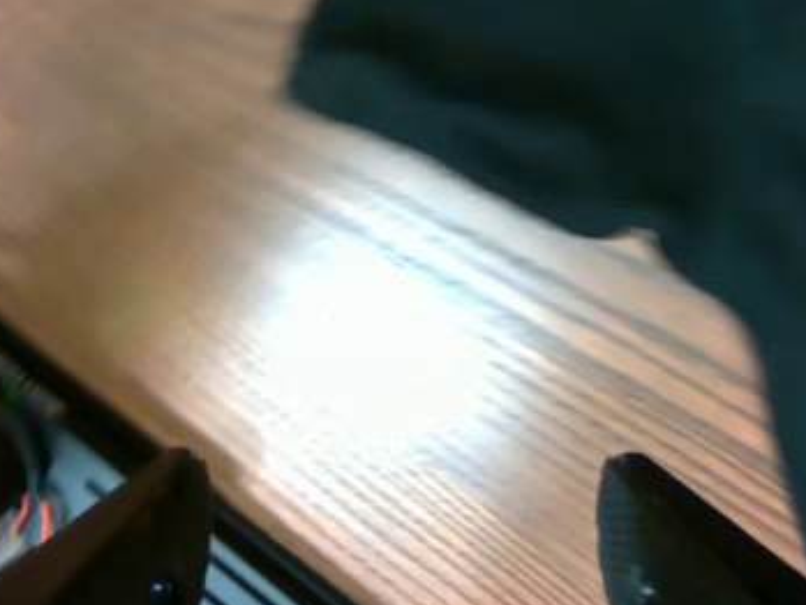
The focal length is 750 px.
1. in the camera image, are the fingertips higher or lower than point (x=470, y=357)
lower
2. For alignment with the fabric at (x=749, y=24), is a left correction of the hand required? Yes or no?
no
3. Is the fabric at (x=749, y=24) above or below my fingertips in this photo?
above
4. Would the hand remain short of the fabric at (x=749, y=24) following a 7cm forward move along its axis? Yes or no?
yes
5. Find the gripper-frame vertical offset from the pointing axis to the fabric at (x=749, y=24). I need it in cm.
3.3 up
